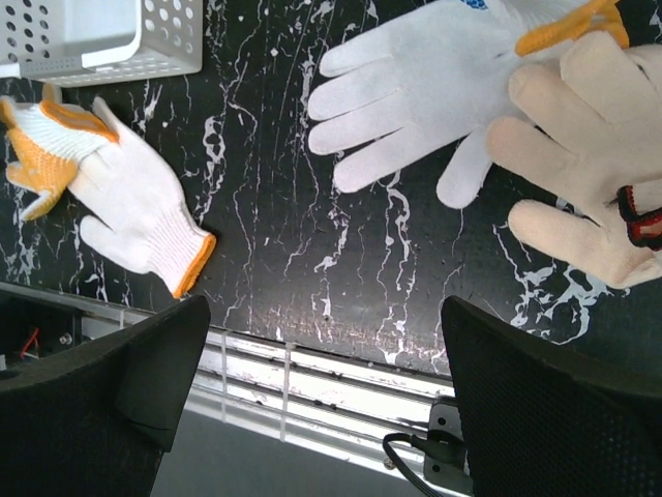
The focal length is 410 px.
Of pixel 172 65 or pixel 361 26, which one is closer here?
pixel 361 26

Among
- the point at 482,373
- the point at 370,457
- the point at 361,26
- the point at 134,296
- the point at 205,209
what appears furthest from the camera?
the point at 134,296

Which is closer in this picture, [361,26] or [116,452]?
[116,452]

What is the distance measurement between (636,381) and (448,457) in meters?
0.283

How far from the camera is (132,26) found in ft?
1.339

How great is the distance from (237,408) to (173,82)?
32.7 cm

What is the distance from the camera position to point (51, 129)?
384 mm

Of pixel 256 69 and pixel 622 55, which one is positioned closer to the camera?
pixel 622 55

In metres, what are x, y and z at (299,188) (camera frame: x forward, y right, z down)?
(0.354, -0.028, -0.056)

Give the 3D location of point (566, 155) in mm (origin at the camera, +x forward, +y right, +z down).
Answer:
(263, 154, -64)

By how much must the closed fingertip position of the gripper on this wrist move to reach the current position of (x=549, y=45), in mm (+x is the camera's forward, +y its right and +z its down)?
(62, 117, -129)

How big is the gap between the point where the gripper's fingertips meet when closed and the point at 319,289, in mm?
207

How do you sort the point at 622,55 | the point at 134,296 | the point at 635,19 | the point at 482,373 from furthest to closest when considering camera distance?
the point at 134,296, the point at 635,19, the point at 622,55, the point at 482,373

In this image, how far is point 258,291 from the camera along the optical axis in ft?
1.245

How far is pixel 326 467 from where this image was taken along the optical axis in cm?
36.6

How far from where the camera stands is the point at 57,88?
17.48 inches

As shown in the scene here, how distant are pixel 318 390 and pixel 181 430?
17.2 cm

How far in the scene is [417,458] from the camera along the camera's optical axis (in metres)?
0.332

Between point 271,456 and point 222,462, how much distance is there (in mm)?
60

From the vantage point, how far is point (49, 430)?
65 millimetres

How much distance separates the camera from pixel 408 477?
0.297m

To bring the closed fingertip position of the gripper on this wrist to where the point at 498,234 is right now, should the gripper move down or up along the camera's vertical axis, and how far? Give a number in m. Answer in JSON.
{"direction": "up", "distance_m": 0.033}

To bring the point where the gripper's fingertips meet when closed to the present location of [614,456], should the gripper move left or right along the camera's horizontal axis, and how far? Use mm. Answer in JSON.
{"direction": "right", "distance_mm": 45}

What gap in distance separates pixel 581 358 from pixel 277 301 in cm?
30.4

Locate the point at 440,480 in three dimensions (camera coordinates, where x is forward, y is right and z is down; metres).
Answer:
(0.321, 0.087, 0.182)

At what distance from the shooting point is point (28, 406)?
60mm

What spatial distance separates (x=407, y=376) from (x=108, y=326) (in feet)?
1.128
